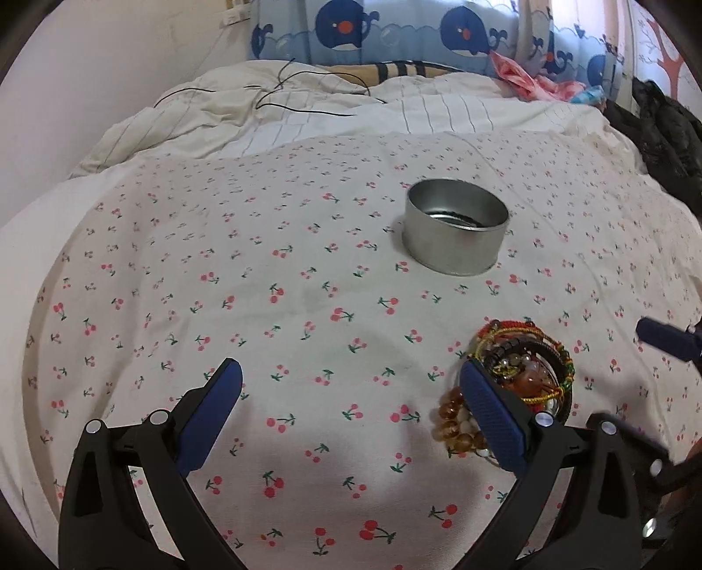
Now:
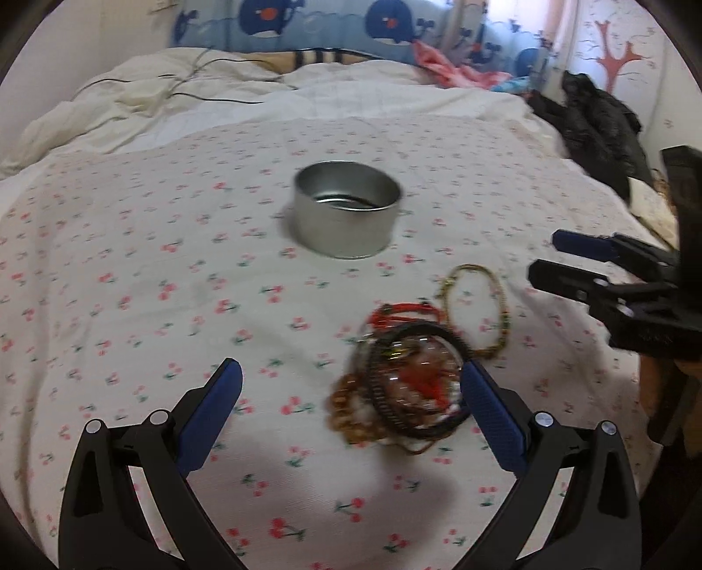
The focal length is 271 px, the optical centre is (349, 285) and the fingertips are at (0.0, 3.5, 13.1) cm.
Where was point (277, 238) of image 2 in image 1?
[389, 251]
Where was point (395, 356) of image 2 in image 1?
[504, 372]
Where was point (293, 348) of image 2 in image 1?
[407, 359]
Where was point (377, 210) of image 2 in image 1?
[487, 229]
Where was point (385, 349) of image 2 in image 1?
[494, 365]
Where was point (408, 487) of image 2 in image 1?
[498, 498]
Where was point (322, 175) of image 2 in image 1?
[433, 191]
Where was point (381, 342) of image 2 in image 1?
[490, 358]
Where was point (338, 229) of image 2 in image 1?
[451, 246]
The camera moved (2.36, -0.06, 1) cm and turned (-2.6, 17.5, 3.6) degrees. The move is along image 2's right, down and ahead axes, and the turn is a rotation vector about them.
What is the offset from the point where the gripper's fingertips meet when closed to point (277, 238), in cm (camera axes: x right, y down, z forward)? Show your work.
In image 1: (389, 251)
Lens distortion: too large to triangulate
Estimated depth ≈ 23.3 cm
Right of the camera ≈ -6.4 cm
Down from the camera ≈ -4.2 cm
From the fingertips = (right, down, depth) − fingertips = (-6.4, -4.2, 23.3) − (0.0, 3.5, 13.1) = (-6.4, -7.7, 10.2) cm
Between the fingers? no
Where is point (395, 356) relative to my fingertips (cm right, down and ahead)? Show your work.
In image 1: (504, 372)
Lens distortion: too large to triangulate
Estimated depth ≈ 15.3 cm
Right of the camera = (x − centre x) × depth / focal length = (395 − 349) × 15.3 / 271 = 2.6 cm
Down from the camera = (y − centre y) × depth / focal length = (356 − 285) × 15.3 / 271 = 4.0 cm
From the fingertips = (right, down, depth) − fingertips = (2.6, 4.0, 15.3) − (0.0, 3.5, 13.1) = (2.6, 0.5, 2.2) cm
Between the fingers? no
